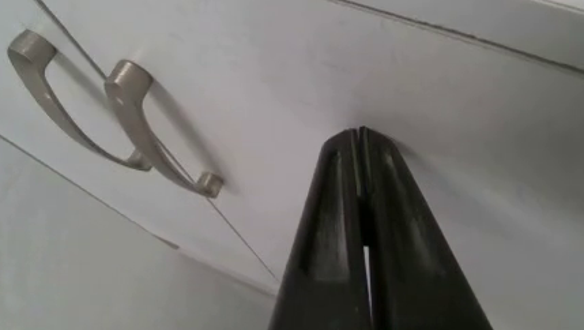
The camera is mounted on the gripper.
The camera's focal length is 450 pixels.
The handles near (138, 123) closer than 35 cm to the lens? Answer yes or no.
Yes.
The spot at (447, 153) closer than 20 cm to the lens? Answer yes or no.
Yes.
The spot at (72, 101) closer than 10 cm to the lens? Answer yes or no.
No.
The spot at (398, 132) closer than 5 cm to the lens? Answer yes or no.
No.
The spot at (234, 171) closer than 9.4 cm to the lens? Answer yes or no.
No.
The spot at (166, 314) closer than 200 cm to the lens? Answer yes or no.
Yes.
